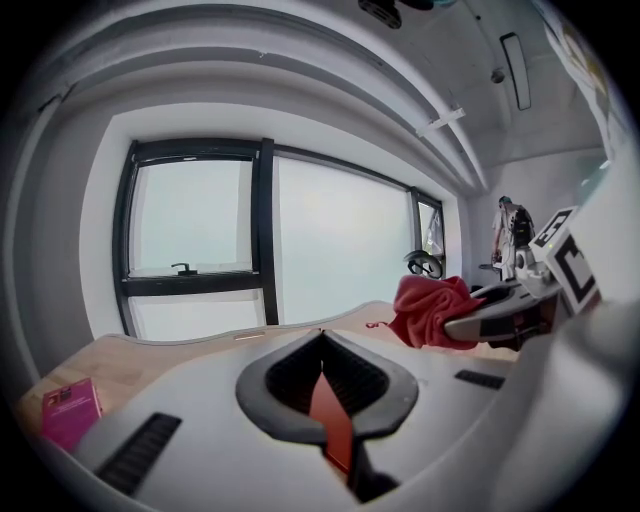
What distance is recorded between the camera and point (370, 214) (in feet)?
4.32

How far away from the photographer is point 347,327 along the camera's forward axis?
552 mm

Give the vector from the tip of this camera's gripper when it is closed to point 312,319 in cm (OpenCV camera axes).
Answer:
(-5.7, 41.8, 95.3)

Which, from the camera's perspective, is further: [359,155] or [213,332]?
[359,155]

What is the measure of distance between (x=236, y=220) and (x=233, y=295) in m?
0.45

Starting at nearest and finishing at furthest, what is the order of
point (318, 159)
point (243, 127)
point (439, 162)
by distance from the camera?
1. point (243, 127)
2. point (318, 159)
3. point (439, 162)

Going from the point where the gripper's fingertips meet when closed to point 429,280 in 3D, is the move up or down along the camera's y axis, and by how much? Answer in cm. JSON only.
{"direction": "up", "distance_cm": 2.3}

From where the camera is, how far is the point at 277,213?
94.8cm

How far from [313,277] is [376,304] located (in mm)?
475

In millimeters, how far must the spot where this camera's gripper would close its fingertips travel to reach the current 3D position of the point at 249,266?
856

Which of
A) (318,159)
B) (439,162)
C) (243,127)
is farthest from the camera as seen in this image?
(439,162)

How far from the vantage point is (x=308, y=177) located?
1.06 m

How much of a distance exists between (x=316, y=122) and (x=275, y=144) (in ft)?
1.10

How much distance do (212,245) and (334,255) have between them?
2.726 ft

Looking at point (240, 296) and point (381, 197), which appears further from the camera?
point (381, 197)

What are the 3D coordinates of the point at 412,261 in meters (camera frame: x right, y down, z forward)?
(0.479, 0.030, 0.704)

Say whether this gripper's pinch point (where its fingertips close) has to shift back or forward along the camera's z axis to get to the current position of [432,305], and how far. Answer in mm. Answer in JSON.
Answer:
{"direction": "forward", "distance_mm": 40}

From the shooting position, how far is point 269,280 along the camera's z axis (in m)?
0.84

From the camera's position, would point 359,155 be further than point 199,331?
Yes

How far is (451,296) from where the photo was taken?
0.432ft

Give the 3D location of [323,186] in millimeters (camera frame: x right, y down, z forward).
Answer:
(34, -540, 1115)

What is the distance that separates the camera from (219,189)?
0.79m

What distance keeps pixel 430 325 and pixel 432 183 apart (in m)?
1.99

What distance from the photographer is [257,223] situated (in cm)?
81.7

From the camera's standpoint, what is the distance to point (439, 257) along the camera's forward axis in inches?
81.24

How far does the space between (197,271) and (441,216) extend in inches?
119.48

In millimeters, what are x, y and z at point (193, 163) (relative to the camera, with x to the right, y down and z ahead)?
(-780, -574, 689)
